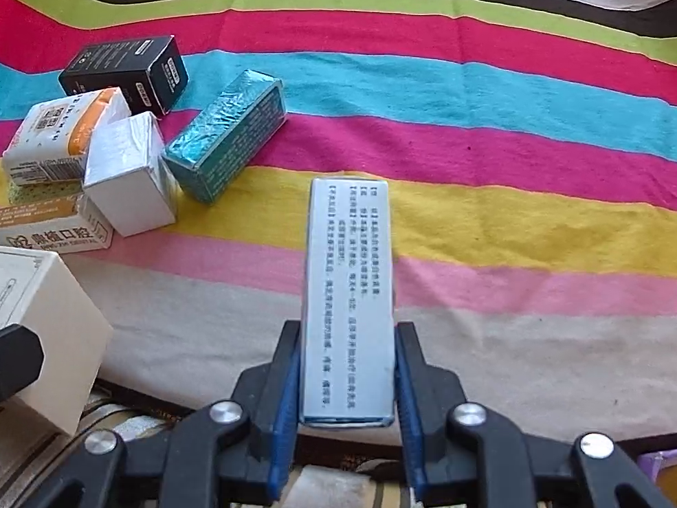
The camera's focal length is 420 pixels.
[request] Say which is nearer to the lens: the teal box seen at (x=228, y=135) or the long pale-blue box seen at (x=348, y=297).
[reply] the long pale-blue box
[request] Quick check: width of the long pale-blue box seen at (x=348, y=297) (mm)?
[reply] 24 mm
[request] between the orange-and-white box seen at (x=49, y=232) and the black box seen at (x=125, y=73) which is further from camera
[reply] the black box
[request] Now find how far the teal box seen at (x=228, y=135) is from the long pale-blue box seen at (x=348, y=297). In mm, please.
[reply] 118 mm
[request] Which one is more in the foreground, the white box seen at (x=128, y=183) or the striped tablecloth seen at (x=551, y=125)?
[reply] the white box
[request] dist the orange-and-white box seen at (x=49, y=232) to the tissue pack seen at (x=63, y=135) (mm)?
[reply] 51 mm
